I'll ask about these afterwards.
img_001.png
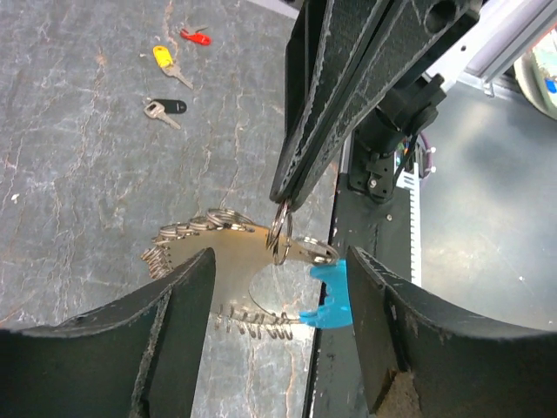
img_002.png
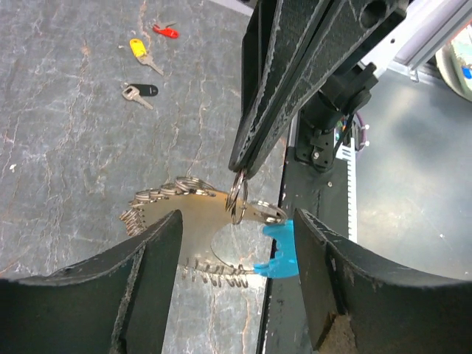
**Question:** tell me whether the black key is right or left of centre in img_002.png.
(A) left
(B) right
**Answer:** (A)

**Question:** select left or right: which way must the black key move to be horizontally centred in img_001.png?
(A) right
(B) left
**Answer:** (A)

